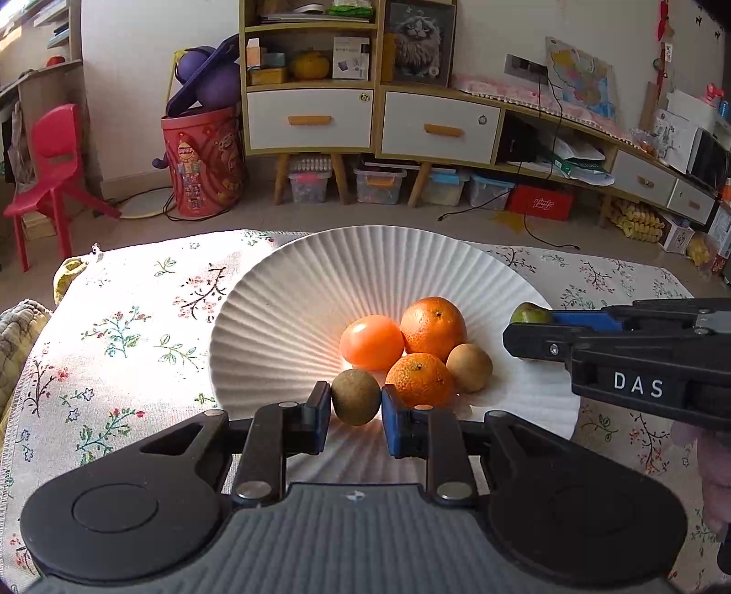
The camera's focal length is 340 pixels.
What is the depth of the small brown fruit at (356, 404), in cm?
15.2
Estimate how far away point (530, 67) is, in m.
0.899
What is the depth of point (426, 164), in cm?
99.2
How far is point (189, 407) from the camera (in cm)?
17.5
